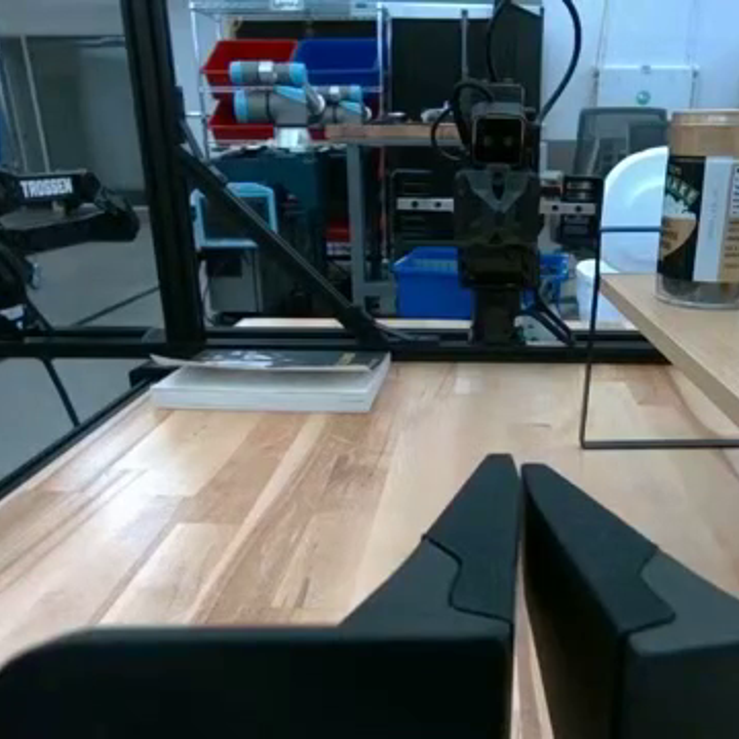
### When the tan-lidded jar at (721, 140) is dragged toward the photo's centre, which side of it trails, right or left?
right

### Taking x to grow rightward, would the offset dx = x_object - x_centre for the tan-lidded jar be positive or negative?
positive

